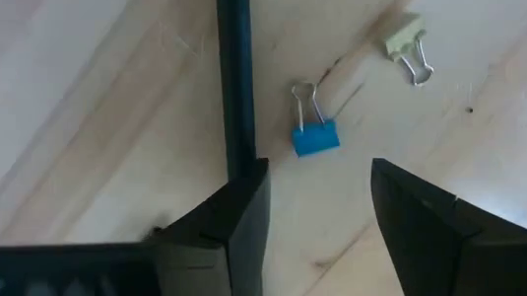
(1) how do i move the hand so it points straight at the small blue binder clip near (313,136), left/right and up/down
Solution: left by 5 mm, up by 11 mm
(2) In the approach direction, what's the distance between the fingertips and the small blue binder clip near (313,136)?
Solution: 6 mm
